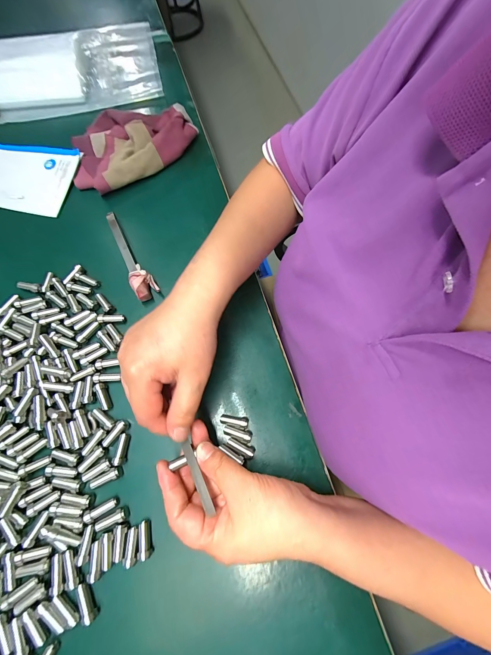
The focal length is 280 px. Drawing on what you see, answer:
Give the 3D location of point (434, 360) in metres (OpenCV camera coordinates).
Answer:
(0.115, 0.020, 0.166)

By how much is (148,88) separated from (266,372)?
0.49 m

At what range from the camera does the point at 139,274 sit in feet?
1.04

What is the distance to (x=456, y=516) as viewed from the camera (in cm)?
16.2

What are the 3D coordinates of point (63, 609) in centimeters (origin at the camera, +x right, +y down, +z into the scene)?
(-14.1, 22.0, 22.6)

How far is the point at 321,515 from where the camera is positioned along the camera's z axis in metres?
0.20

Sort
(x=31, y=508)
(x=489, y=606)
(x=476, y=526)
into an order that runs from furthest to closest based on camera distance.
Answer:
(x=31, y=508) → (x=489, y=606) → (x=476, y=526)

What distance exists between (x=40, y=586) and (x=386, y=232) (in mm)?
378

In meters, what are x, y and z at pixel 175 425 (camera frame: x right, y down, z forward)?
(-0.054, 0.077, 0.222)

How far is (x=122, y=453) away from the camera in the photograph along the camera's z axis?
0.26 m

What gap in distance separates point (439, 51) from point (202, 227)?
0.27 metres

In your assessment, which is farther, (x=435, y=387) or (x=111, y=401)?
(x=111, y=401)

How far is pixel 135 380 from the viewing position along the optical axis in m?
0.21

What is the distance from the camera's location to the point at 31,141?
1.520ft

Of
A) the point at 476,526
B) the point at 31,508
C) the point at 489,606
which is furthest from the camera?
the point at 31,508

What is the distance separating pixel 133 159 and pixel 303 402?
1.187ft

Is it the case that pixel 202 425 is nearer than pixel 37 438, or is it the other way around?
pixel 202 425

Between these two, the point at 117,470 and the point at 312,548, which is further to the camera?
the point at 117,470

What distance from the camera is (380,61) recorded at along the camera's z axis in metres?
0.19

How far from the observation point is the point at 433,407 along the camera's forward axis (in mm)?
170

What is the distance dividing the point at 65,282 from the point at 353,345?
317mm

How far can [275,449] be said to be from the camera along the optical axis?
10.54 inches

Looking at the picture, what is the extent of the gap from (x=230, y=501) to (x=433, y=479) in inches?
5.36
